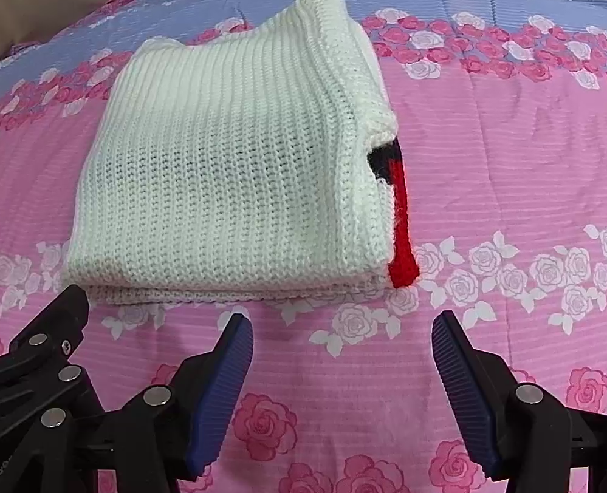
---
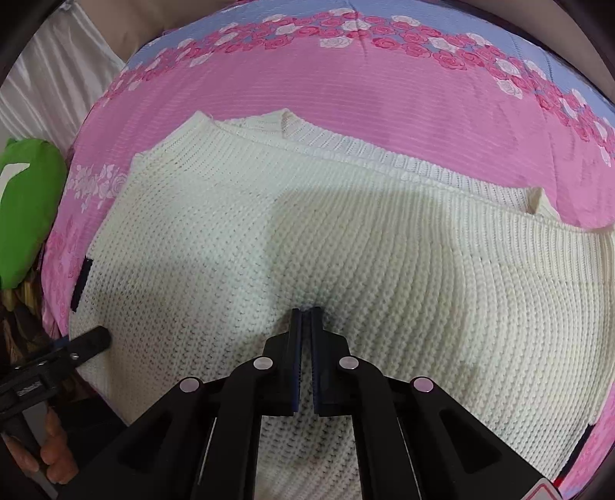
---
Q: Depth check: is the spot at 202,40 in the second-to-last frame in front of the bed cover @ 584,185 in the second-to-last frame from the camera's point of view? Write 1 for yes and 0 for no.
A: 0
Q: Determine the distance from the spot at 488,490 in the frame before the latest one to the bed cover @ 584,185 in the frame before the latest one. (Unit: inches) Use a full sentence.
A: The spot at 488,490 in the frame before the latest one and the bed cover @ 584,185 in the frame before the latest one sit about 9.1 in from each other.
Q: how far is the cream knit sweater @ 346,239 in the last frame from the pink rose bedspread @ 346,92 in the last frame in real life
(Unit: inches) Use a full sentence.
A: The pink rose bedspread @ 346,92 in the last frame and the cream knit sweater @ 346,239 in the last frame sit about 5.1 in from each other.
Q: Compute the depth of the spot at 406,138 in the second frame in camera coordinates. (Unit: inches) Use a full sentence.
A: In camera coordinates, the spot at 406,138 in the second frame has a depth of 5.5 in.
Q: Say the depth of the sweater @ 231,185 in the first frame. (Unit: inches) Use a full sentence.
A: The camera is separated from the sweater @ 231,185 in the first frame by 8.0 in.
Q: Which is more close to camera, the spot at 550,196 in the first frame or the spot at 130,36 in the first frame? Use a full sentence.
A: Measured from the camera, the closer of the spot at 550,196 in the first frame and the spot at 130,36 in the first frame is the spot at 550,196 in the first frame.
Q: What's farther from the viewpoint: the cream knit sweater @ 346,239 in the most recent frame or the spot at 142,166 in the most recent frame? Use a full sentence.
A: For the cream knit sweater @ 346,239 in the most recent frame versus the spot at 142,166 in the most recent frame, the deeper object is the spot at 142,166 in the most recent frame.
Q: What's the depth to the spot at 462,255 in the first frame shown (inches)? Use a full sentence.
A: Along the camera's viewing axis, the spot at 462,255 in the first frame shown is 8.8 in out.
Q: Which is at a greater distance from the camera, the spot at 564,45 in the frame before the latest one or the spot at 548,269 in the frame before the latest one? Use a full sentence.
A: Of the spot at 564,45 in the frame before the latest one and the spot at 548,269 in the frame before the latest one, the one with the larger depth is the spot at 564,45 in the frame before the latest one.
